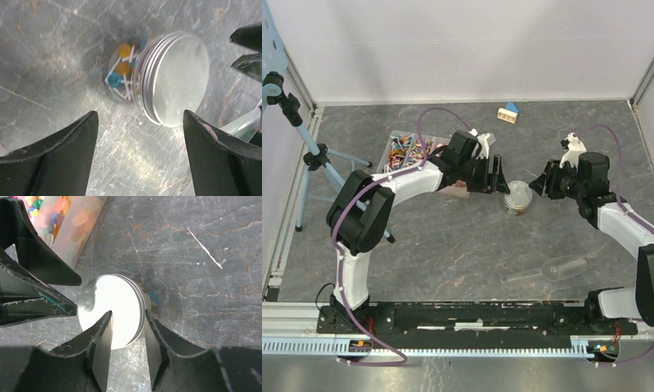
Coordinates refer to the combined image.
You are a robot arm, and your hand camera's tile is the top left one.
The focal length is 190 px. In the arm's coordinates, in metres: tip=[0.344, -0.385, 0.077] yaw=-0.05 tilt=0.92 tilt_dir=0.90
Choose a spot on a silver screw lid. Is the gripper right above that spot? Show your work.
Silver screw lid: pixel (179, 77)
Spot straight below the gripper: (102, 99)
Offset right in the picture ≈ 0.034 m
Offset up in the picture ≈ 0.027 m
Picture right, in the arm's axes = (cos(yaw), sin(yaw)) = (cos(-0.05), sin(-0.05)) = (0.999, -0.050)
Picture up, in the arm's axes = (-sin(yaw), cos(yaw)) = (0.050, 0.999)
Move = offset right × picture right + offset up × picture up = 0.034 × (0.999, -0.050) + 0.027 × (0.050, 0.999) = (0.035, 0.025) m
Goal = tip + move = (0.344, -0.385) + (0.035, 0.025) = (0.379, -0.360) m
Length of the move = √(0.035² + 0.025²) = 0.043 m
Lined up (within 0.02 m)? 0.043 ≥ 0.02, so no
